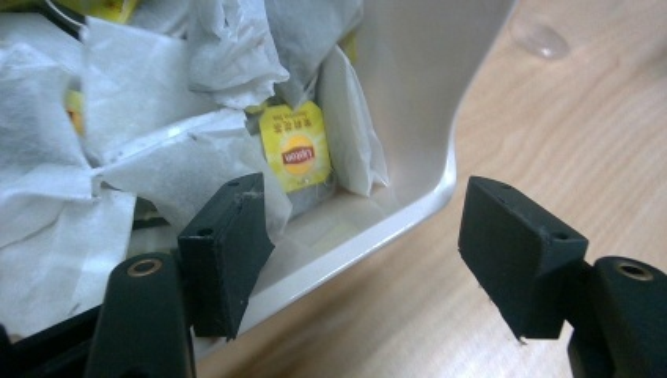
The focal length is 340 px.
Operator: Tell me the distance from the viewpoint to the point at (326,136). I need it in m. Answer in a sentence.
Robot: In camera coordinates, the point at (326,136) has a depth of 0.14 meters.
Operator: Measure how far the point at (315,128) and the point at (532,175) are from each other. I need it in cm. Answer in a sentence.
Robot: The distance of the point at (315,128) from the point at (532,175) is about 13 centimeters.
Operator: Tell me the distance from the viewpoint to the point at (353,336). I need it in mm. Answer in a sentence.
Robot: From where the picture was taken, the point at (353,336) is about 134 millimeters away.
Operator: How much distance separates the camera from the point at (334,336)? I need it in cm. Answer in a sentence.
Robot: The camera is separated from the point at (334,336) by 13 centimeters.
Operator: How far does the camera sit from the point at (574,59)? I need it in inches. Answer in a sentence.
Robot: The point at (574,59) has a depth from the camera of 10 inches.
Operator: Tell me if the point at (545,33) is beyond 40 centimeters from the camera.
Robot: no
